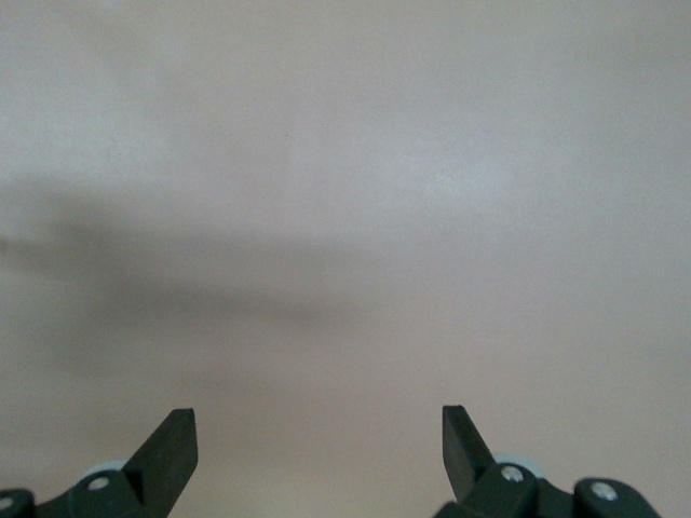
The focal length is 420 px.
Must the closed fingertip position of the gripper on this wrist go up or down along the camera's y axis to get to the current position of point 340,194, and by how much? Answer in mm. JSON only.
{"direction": "up", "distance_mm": 153}

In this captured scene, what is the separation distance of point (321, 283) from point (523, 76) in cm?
39.5

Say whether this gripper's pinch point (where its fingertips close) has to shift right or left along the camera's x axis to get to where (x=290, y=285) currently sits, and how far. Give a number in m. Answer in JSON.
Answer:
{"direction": "left", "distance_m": 0.073}

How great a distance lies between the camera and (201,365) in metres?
0.638

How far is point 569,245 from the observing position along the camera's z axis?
58.0 centimetres

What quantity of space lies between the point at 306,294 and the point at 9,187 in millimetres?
471

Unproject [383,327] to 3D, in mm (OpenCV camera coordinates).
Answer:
(52, 98, 613)

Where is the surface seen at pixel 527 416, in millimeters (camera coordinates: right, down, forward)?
(267, 231, 618)

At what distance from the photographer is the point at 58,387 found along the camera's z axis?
654 millimetres

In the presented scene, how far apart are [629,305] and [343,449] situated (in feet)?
1.537

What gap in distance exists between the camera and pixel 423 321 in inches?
23.94

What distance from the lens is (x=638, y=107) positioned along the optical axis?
55.0 cm

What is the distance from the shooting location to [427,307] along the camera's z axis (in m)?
0.605

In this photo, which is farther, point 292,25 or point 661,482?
point 661,482

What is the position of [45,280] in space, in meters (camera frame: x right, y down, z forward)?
(-0.462, 0.030, 0.633)

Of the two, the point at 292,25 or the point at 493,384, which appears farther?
the point at 493,384

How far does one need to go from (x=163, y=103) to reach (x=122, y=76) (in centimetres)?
6.9

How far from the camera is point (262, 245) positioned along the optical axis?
60.8 centimetres

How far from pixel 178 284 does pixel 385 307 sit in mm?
310

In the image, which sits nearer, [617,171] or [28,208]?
[617,171]

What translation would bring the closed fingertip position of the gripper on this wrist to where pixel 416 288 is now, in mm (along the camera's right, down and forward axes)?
(109, -20, 439)

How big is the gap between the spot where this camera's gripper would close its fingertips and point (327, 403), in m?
0.496

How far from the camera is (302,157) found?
1.925ft

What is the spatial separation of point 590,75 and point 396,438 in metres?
0.580

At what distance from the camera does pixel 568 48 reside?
1.790 feet
